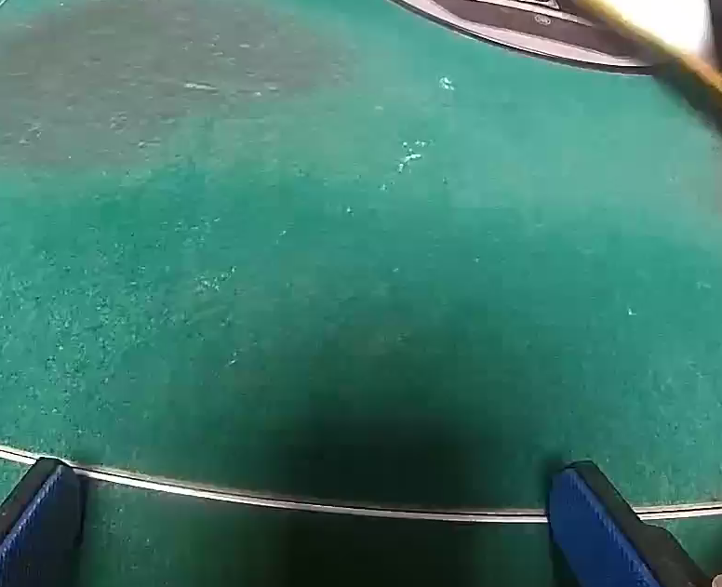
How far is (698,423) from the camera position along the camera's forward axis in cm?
12.5

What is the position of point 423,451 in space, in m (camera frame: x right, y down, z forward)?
(0.014, 0.034, 0.119)

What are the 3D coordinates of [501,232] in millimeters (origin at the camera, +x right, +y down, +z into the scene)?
(38, -17, 152)

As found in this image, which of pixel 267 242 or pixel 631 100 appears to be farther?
pixel 631 100

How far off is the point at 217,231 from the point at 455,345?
0.221 ft

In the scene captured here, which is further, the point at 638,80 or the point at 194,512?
the point at 638,80

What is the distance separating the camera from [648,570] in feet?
0.23

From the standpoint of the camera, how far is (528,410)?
0.410 ft

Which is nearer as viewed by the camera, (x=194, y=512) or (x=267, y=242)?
(x=194, y=512)

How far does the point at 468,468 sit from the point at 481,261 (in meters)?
0.05

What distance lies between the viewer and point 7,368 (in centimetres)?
12.0

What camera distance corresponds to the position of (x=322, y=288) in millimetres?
138

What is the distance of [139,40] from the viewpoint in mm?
192

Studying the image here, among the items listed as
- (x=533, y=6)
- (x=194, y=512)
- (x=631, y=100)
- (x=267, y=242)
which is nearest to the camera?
(x=194, y=512)

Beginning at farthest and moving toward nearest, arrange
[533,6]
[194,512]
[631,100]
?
[533,6]
[631,100]
[194,512]

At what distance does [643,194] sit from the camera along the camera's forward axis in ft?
0.54

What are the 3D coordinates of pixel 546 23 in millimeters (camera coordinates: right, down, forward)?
(80, -113, 213)

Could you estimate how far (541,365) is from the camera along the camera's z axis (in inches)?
5.17

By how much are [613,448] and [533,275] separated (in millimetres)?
49

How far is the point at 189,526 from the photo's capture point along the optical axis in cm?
10.6

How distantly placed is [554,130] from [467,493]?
0.12 m

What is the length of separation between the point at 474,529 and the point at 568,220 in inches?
3.56

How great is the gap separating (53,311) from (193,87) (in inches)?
3.55
